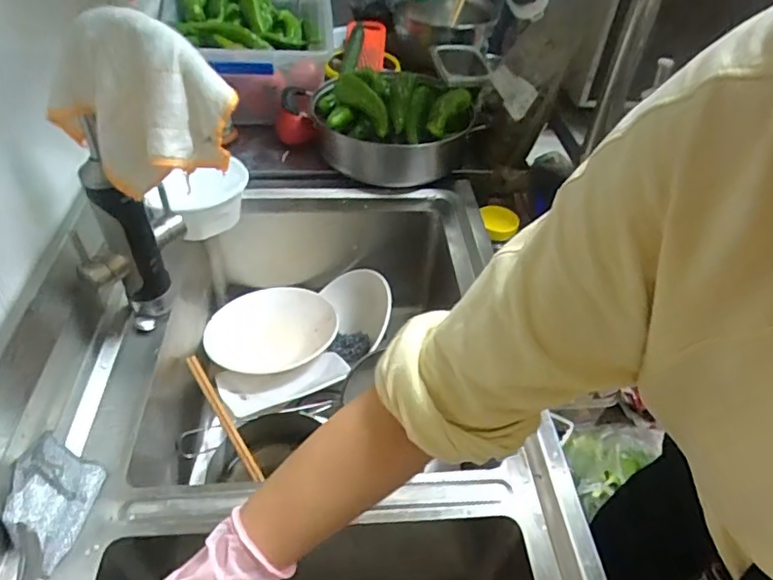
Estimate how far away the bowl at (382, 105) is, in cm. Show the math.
Edge pixels: (314, 93), (460, 161)
Physical size ~ 29.1 cm
Apparent size = sqrt((460 - 314)**2 + (161 - 93)**2) = 161 px
Focal length ~ 550 px
Distance from the camera = focal length * physical size / apparent size = 550 * 29.1 / 161 = 99.4 cm
